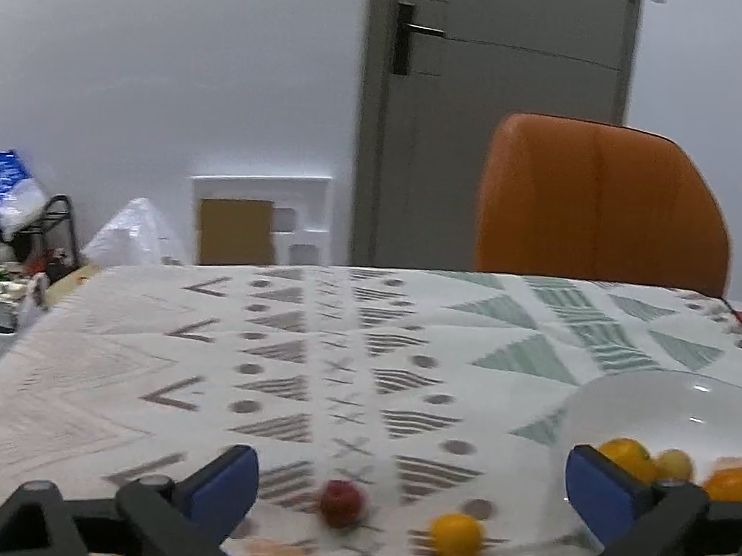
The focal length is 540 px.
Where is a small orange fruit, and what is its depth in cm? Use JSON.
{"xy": [457, 534], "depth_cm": 24.1}
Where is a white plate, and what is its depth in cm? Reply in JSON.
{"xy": [705, 417], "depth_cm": 32.8}
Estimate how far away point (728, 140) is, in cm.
117.0
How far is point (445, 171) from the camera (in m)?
1.728
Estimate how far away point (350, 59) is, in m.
1.520
